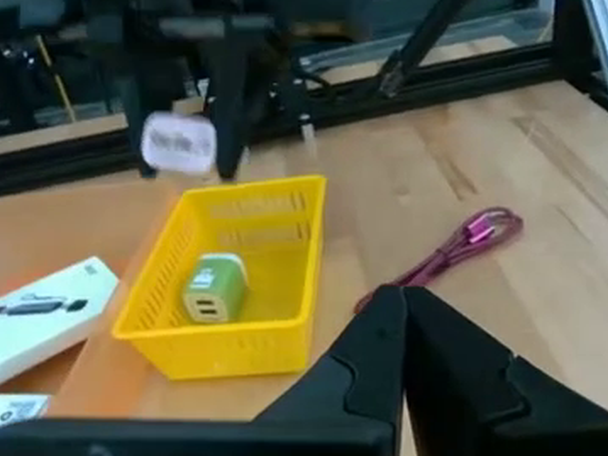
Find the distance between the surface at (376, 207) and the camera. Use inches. 18.1 in or so.
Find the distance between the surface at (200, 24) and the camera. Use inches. 10.8 in or so.
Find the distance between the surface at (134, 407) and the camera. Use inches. 13.4 in or so.
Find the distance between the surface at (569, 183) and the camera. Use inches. 17.1 in or so.
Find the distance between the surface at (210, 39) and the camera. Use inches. 10.9 in or so.
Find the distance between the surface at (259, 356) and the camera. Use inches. 12.6 in or so.
